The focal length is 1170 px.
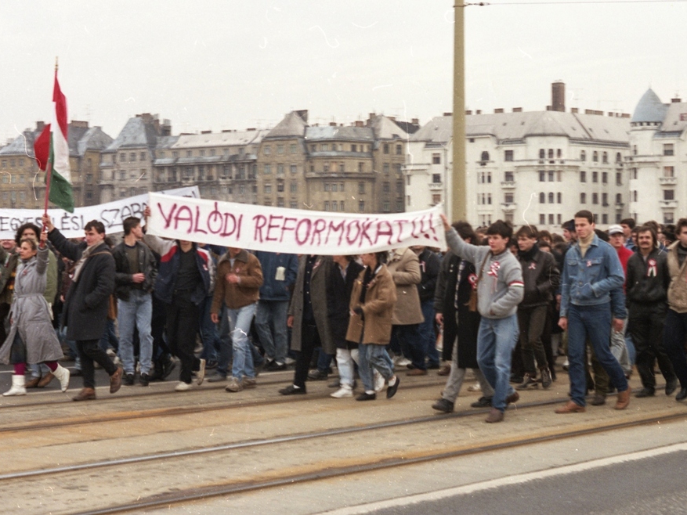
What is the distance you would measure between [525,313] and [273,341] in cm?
382

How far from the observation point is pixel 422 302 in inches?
611

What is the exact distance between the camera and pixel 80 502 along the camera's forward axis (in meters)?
7.37

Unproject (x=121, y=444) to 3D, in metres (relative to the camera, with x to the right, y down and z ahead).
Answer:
(-1.78, 1.50, 9.46)

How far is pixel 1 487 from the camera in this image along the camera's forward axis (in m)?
7.86

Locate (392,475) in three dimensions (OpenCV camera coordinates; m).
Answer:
(0.35, 1.55, 8.29)

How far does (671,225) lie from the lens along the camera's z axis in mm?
15243

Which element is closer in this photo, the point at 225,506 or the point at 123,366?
the point at 225,506

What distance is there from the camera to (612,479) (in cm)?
810

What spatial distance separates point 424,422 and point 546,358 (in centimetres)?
301

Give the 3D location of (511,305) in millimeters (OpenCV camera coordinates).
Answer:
(1517, 434, 10477)

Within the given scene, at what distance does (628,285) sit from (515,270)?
2458mm

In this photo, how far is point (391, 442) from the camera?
31.4 feet

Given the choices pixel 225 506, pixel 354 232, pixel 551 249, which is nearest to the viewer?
pixel 225 506

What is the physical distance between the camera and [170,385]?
13.5 meters

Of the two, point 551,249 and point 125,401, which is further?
point 551,249

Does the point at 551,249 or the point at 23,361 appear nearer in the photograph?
the point at 23,361

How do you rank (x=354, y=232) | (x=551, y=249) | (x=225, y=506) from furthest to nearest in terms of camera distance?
(x=551, y=249)
(x=354, y=232)
(x=225, y=506)

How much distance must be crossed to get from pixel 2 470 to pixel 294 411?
3.54 m

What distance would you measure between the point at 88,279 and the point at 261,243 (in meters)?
1.81

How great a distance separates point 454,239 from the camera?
11095 mm

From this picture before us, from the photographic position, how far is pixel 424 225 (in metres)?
11.3

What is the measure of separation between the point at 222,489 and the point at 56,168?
5.79 metres
